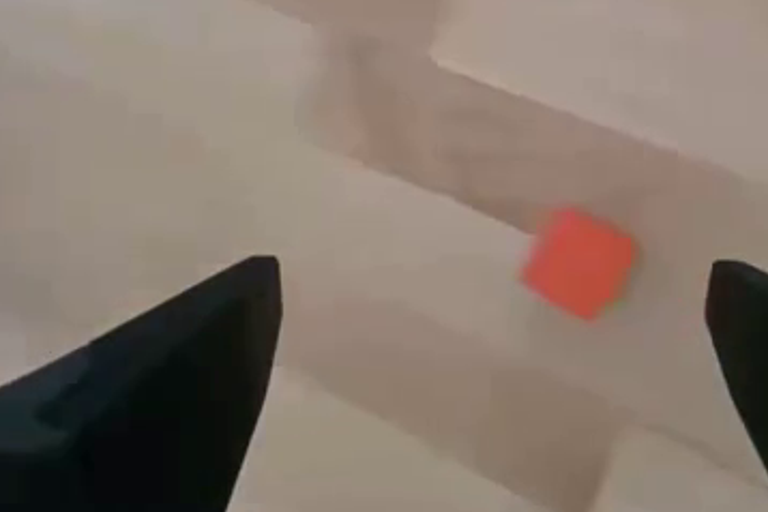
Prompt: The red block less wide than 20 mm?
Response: No.

